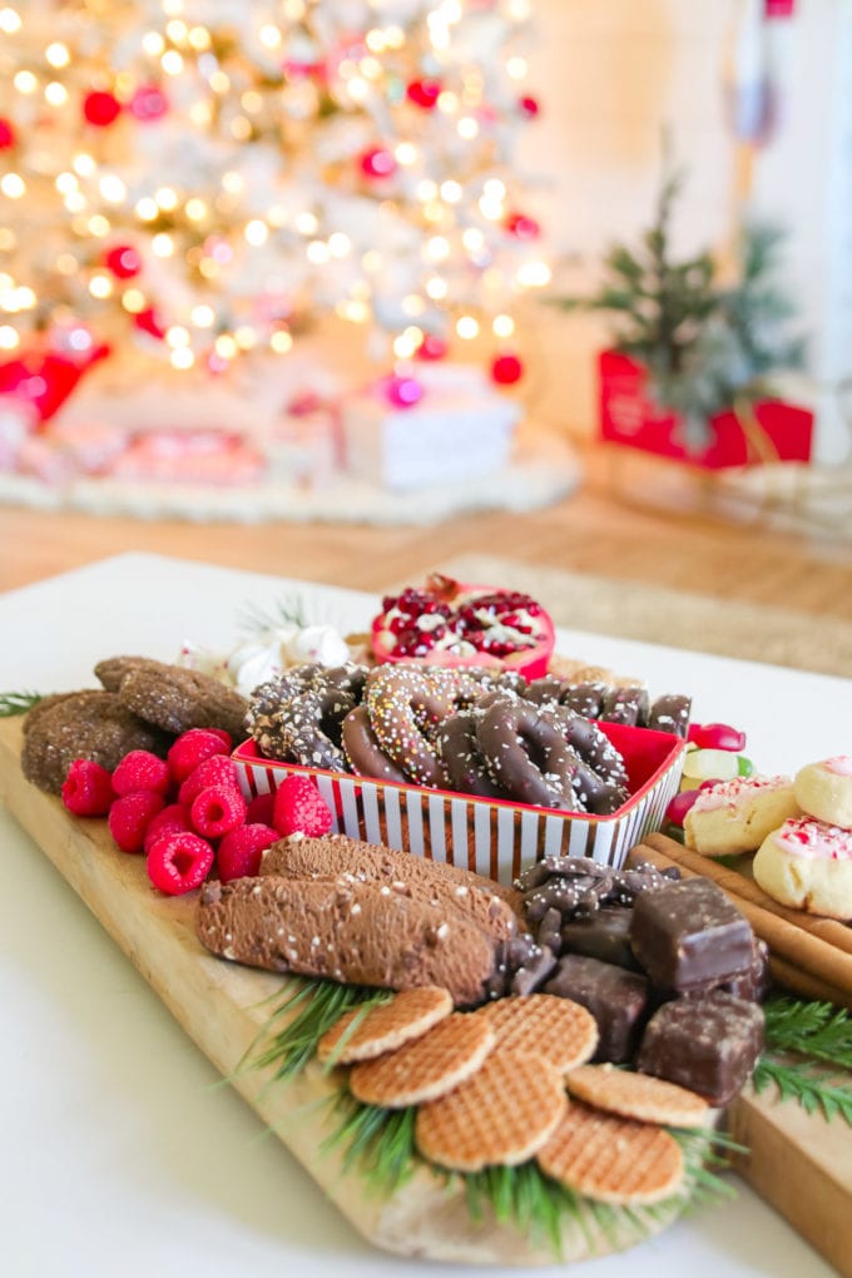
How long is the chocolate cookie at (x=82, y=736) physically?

approx. 6.1 cm

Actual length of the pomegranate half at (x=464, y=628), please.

approx. 8.6 cm

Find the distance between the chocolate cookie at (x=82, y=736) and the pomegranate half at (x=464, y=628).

approx. 20.4 cm

